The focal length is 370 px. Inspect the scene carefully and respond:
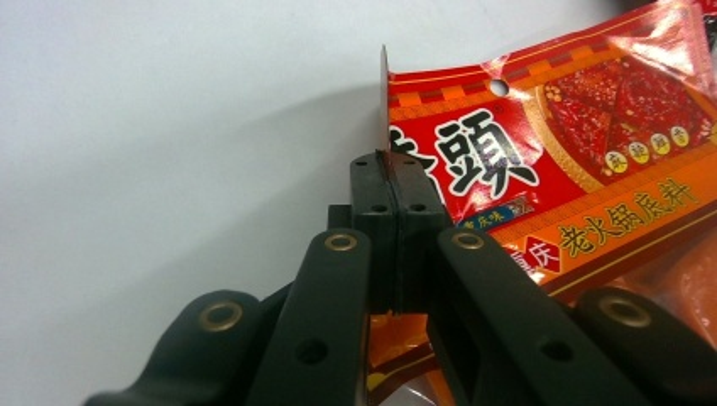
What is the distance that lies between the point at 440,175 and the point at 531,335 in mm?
73

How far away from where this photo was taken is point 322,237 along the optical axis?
80 mm

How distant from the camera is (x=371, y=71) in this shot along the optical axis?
0.449ft

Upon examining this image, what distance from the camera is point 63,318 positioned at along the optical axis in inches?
3.63

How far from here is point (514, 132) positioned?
131mm

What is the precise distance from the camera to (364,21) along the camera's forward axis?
14.4 cm

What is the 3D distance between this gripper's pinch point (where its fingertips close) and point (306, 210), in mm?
23

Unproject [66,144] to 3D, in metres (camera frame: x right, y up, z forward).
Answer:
(-0.085, 0.017, 0.105)

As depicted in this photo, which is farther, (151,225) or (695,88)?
(695,88)

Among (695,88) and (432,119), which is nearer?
(432,119)

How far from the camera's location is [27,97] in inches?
4.22

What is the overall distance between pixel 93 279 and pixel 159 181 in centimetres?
3.1

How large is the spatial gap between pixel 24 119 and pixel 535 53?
17.4 cm

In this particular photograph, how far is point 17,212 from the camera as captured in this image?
0.320 feet

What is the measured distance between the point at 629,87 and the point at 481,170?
0.268 feet

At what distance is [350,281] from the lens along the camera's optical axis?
65 mm

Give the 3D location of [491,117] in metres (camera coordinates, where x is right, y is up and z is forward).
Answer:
(0.048, 0.031, 0.131)

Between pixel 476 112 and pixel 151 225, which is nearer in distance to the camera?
pixel 151 225

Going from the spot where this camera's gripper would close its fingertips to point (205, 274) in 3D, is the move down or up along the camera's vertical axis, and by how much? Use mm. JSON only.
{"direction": "down", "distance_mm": 25}

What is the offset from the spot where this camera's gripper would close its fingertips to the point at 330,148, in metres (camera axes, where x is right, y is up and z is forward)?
(-0.014, 0.014, 0.016)

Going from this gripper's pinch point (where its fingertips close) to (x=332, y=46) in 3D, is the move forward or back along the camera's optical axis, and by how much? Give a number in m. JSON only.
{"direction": "forward", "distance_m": 0.029}

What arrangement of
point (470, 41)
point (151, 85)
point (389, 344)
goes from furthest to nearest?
1. point (470, 41)
2. point (151, 85)
3. point (389, 344)

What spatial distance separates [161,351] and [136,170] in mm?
73

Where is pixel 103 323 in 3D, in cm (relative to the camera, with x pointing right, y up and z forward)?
(-6.5, -3.1, 9.4)

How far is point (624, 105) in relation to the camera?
0.145 meters

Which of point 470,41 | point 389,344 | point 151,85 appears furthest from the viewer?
point 470,41

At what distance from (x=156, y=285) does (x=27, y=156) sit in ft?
0.170
